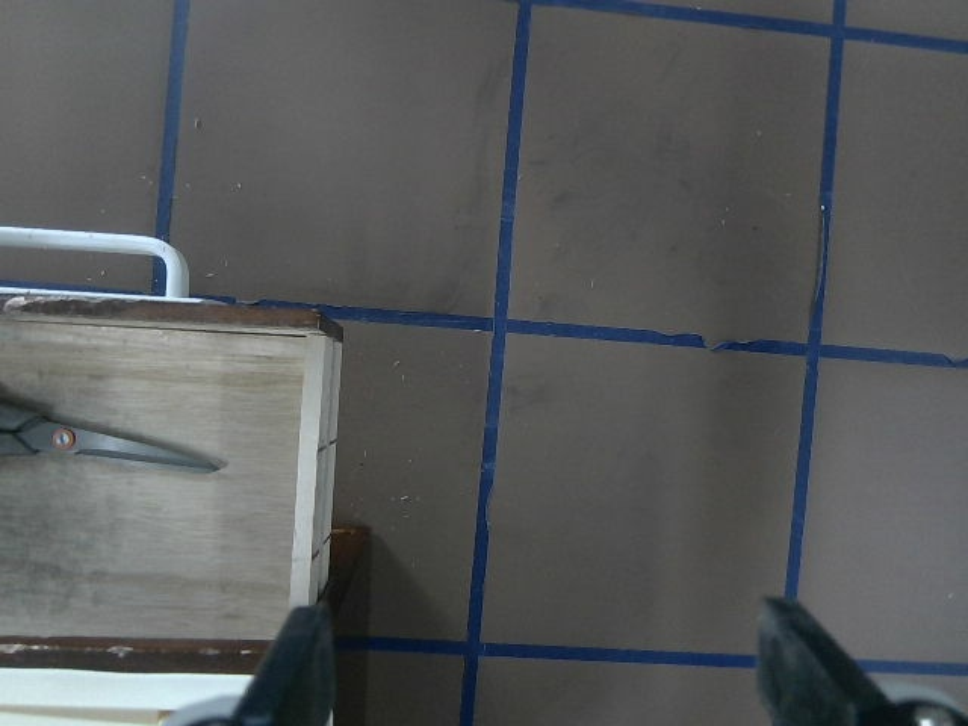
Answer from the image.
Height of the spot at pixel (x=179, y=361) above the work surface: 5 in
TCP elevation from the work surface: 14 in
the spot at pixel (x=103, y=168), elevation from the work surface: 0 in
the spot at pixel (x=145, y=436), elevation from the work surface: 5 in
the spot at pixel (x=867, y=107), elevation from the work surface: 0 in
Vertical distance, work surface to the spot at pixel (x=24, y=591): 5 in
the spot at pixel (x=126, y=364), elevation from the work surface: 5 in
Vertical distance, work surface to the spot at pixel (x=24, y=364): 5 in
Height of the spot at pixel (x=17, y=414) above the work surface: 5 in
